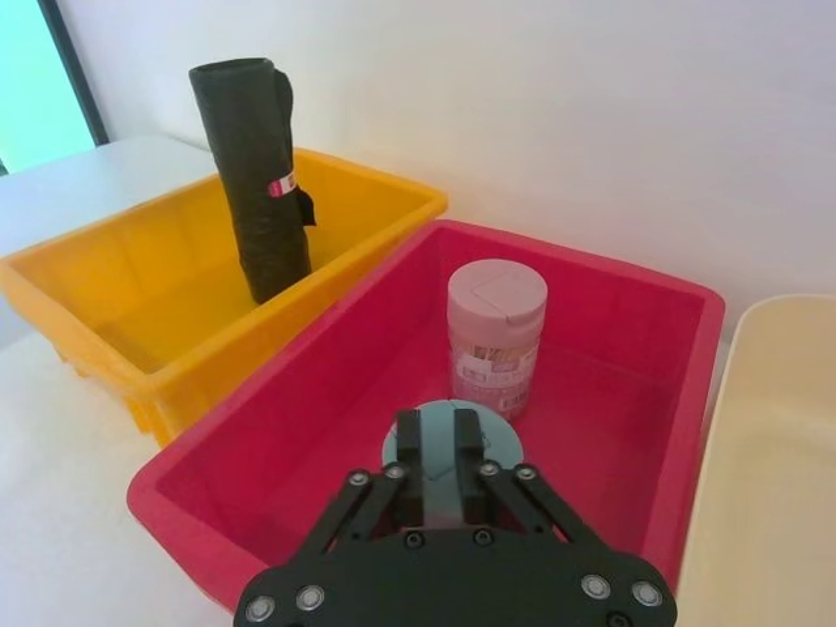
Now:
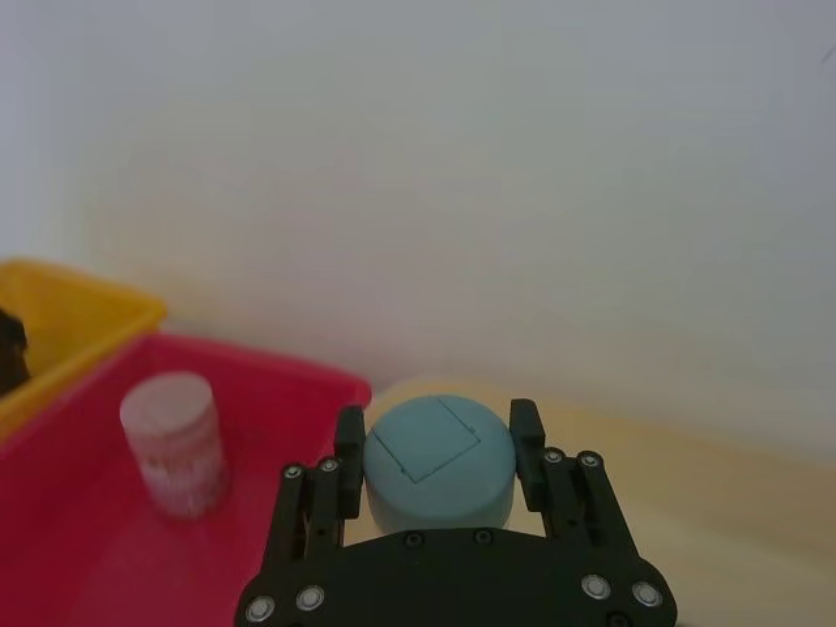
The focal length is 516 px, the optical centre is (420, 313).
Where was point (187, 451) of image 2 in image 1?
[519, 344]
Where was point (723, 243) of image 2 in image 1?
out of view
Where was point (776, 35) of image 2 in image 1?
out of view
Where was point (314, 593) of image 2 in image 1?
on the gripper
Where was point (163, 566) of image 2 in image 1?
hidden
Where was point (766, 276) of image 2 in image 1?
out of view
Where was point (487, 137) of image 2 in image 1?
out of view
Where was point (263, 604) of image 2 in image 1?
on the gripper
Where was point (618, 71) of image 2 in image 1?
out of view
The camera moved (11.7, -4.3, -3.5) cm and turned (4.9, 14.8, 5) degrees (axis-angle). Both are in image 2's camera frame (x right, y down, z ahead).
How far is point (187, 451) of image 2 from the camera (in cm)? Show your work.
In image 1: (519, 344)
Lens distortion: small
Without the rotation = (519, 344) rotated by (-4.9, -14.8, -5) degrees = (389, 385)
Shift in x = 389 - 187 = 202 px
Pixels from centre = 389 - 420 = -31 px
Depth = (focal length * move right - pixels from centre * move ahead) / shift = (516 * 11.7 - (-31) * (-3.5)) / 202 = (6037.2 - 108.5) / 202 = 5928.7 / 202 = 29.3 cm
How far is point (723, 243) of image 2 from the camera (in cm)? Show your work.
In image 1: out of view, so can't triangulate
Estimated depth: about 28.7 cm
